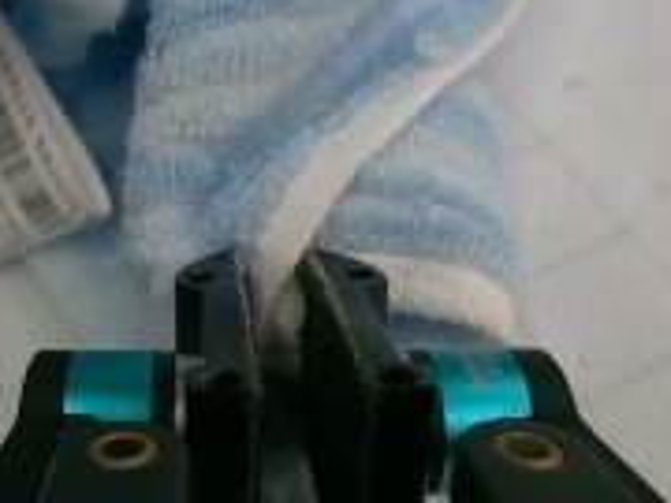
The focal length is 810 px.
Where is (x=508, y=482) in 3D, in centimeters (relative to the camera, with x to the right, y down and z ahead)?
(1.3, 1.8, 6.7)

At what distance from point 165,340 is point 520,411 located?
43mm

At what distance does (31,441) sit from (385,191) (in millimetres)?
54

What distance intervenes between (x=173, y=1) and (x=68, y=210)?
0.035 m

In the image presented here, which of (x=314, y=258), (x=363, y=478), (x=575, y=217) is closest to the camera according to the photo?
(x=363, y=478)

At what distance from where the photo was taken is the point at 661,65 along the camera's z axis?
0.495ft

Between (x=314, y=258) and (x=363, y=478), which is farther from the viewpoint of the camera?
(x=314, y=258)

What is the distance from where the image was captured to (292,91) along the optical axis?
11.6 centimetres

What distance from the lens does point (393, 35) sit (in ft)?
0.407

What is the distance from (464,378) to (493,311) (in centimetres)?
2.2

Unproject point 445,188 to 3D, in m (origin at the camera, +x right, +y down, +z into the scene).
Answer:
(0.013, -0.008, 0.107)

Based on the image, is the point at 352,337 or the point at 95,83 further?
the point at 95,83

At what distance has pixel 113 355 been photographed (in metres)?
0.080

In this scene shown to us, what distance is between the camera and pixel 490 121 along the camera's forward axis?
13.1cm

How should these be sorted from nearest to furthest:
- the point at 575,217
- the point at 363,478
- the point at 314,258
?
the point at 363,478 < the point at 314,258 < the point at 575,217

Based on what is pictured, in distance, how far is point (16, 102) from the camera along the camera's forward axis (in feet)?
0.384

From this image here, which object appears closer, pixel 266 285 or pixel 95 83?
pixel 266 285

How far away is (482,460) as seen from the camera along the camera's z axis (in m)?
0.069

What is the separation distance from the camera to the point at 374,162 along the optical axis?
107mm

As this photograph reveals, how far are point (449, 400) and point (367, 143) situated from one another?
0.040m

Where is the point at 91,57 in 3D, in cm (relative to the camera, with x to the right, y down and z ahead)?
(-4.2, -3.3, 13.5)

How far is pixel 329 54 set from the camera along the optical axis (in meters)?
0.120
